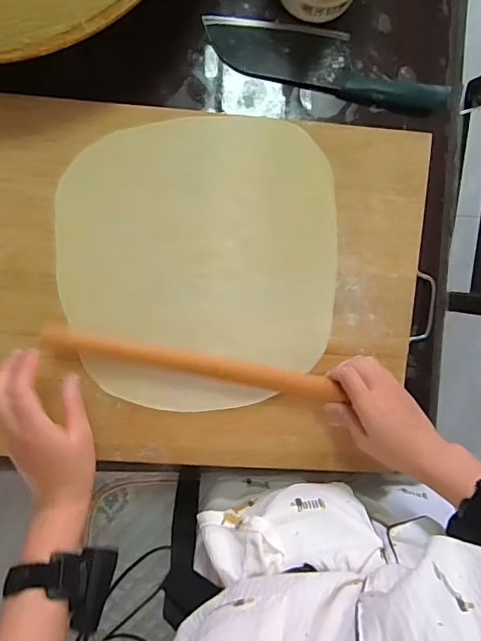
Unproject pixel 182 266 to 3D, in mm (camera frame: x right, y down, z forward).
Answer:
(-67, -63, 539)

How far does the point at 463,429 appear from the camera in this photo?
5.681 ft

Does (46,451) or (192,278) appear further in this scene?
(192,278)

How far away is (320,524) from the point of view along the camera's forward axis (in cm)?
46.1

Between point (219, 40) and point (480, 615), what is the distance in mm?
584

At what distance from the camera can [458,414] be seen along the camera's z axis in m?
1.672

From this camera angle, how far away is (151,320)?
537mm

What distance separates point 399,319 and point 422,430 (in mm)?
142

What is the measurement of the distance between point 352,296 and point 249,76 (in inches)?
11.19

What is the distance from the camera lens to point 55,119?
0.512 metres

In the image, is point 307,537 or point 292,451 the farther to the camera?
point 292,451

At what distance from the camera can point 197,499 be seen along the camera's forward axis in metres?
0.642

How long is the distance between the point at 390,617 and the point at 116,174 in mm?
472

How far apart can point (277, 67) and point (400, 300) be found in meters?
0.310

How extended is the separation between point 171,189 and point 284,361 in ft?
0.779

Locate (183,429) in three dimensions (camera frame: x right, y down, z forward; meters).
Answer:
(-0.069, 0.133, 0.568)

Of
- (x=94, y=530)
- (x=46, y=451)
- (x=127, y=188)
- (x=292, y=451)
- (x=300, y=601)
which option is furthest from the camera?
(x=94, y=530)

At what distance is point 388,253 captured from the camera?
555 mm

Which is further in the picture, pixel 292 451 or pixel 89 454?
pixel 292 451

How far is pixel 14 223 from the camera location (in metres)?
0.519

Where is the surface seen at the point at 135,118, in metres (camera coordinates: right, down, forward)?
(-0.116, -0.225, 0.518)

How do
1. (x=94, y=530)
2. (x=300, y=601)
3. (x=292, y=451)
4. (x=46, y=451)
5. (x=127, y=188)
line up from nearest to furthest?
(x=300, y=601)
(x=46, y=451)
(x=127, y=188)
(x=292, y=451)
(x=94, y=530)

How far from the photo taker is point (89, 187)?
0.518m
